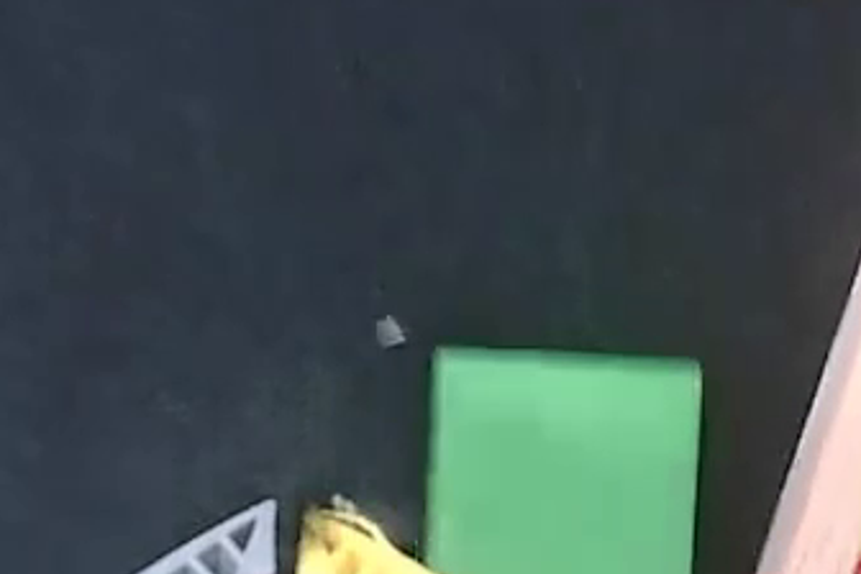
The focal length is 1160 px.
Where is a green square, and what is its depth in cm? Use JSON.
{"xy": [562, 472], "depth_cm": 15.5}
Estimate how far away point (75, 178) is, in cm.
16.5
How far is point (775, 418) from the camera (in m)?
0.16
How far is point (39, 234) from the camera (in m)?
0.17
